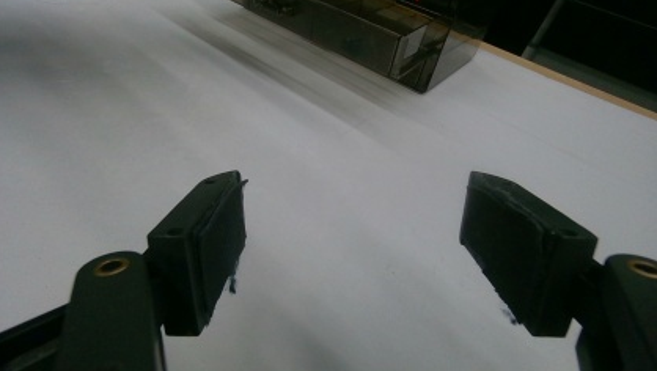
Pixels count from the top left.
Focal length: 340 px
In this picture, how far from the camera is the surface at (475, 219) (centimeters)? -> That's 9.6 cm.
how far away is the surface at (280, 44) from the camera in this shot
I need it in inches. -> About 12.1 in from the camera.
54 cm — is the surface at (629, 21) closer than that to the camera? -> No
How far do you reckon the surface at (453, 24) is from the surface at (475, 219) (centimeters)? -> It comes to 21.3 cm.
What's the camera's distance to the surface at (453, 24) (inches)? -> 10.1 in.
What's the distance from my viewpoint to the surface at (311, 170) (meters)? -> It's 0.199 m away.
